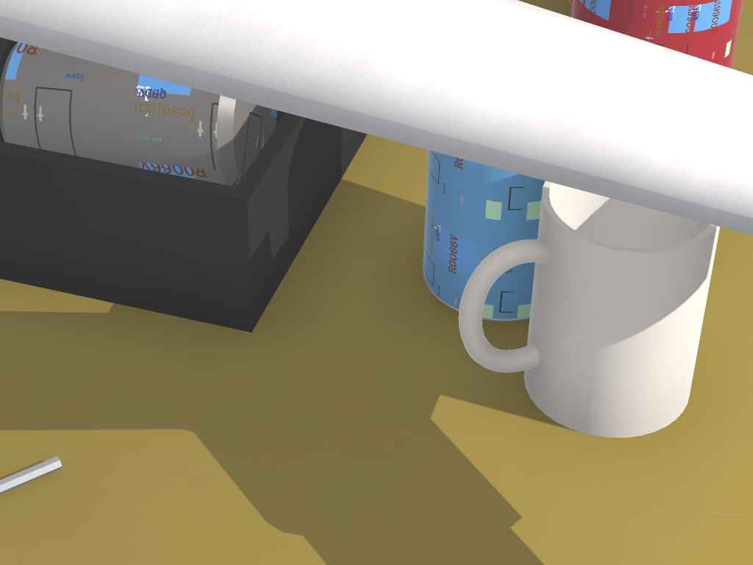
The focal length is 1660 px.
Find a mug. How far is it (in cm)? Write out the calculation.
Location: (602, 312)
Opposite edges: (468, 281), (699, 342)
Size in pixels = √((699 - 468)² + (342 - 281)²) = 239 px
Real size ≈ 10.6 cm
Distance = focal length × real size / size in pixels = 1660 × 10.6 / 239 = 73.6 cm
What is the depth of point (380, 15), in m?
0.472
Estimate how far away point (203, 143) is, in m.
0.795
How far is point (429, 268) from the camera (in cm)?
79.4
